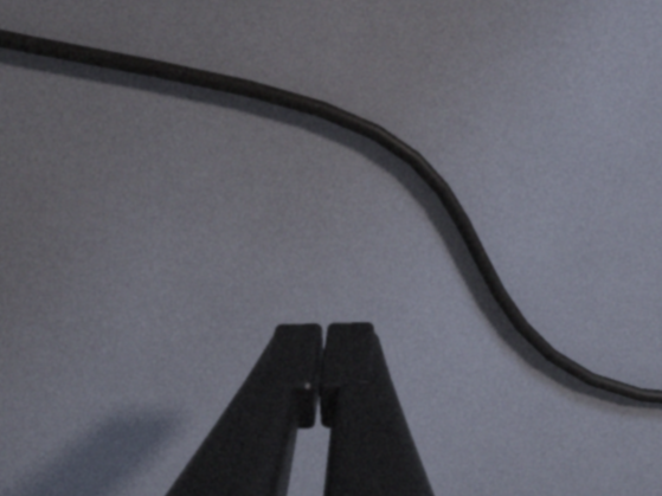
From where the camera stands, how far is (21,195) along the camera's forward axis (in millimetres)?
150

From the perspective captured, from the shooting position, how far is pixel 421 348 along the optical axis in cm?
16.0

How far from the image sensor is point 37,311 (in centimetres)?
16.2

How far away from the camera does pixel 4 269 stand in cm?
15.8

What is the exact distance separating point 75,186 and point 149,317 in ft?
0.121

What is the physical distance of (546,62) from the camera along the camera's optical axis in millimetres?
131

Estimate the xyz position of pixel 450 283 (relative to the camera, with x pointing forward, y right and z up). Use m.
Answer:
(0.153, 0.030, -0.009)

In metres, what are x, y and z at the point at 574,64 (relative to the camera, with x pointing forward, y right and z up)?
(0.131, 0.054, 0.040)

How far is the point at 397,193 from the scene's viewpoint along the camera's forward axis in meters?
0.144

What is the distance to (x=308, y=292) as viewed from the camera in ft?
0.512

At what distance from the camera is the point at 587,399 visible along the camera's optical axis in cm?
16.4

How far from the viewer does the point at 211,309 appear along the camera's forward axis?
0.523 ft

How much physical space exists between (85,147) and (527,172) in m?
0.102

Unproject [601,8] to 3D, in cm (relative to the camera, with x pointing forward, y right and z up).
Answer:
(12.6, 5.8, 5.1)
